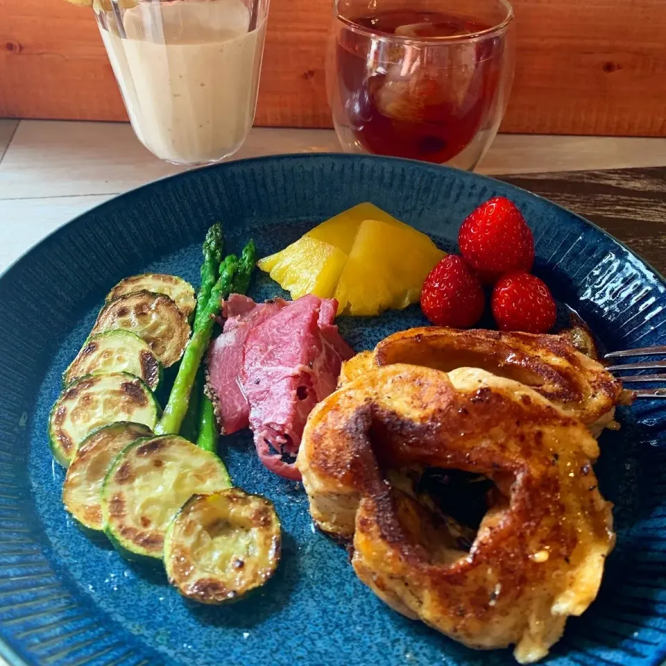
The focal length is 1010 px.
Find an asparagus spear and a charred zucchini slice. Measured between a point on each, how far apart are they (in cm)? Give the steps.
Asparagus spear: at (201, 303), depth ~ 38.0 cm
Charred zucchini slice: at (154, 490), depth ~ 30.8 cm
Difference across the image ~ 5.9 cm
Depth difference = 38.0 - 30.8 = 7.2 cm
Distance = sqrt(difference across the image**2 + depth difference**2) = sqrt(5.9**2 + 7.2**2) = 9.3 cm
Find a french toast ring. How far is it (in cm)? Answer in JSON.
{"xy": [507, 362], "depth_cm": 32.9}
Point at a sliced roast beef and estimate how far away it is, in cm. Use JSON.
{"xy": [275, 370], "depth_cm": 35.8}
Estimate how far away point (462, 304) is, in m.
0.368
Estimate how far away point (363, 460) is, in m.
0.286
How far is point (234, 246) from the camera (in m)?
0.406
